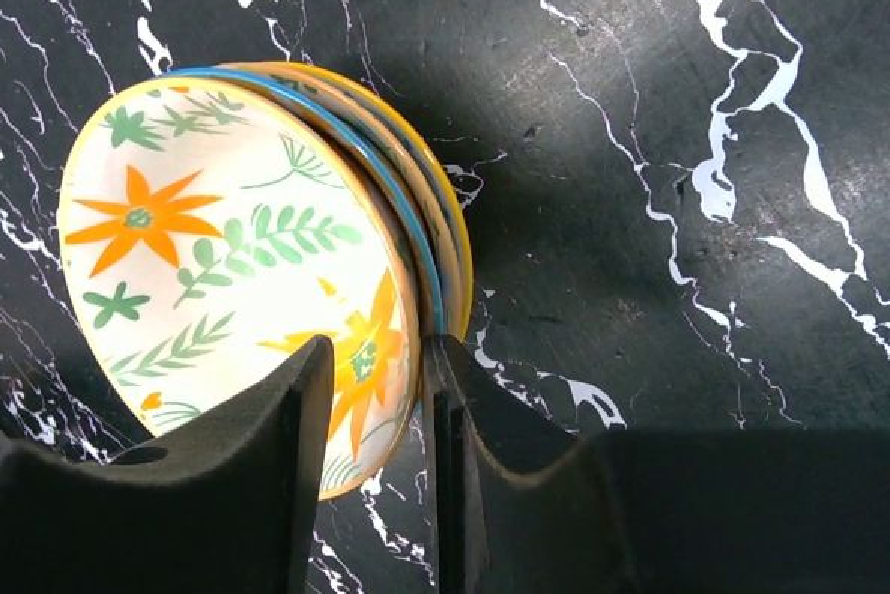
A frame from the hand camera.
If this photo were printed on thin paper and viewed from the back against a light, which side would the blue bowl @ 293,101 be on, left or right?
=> right
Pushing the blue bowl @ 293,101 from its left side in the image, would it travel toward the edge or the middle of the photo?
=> the middle
